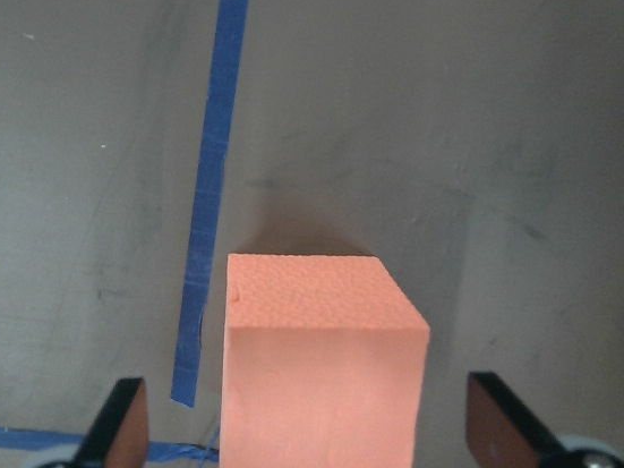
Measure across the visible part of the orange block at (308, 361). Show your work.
Actual size ≈ 5.9 cm
Opposite edges: (225, 360), (424, 364)
Size in pixels = sqrt((424 - 225)^2 + (364 - 360)^2) = 199 px
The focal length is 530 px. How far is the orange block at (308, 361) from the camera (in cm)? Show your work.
Distance = focal length * actual size / size in pixels = 530 * 5.9 / 199 = 15.7 cm
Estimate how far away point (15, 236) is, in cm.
19.9
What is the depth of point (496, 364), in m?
0.22
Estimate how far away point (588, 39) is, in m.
0.20
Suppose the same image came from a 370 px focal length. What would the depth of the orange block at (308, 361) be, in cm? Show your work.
Distance = focal length * actual size / size in pixels = 370 * 5.9 / 199 = 11.0 cm
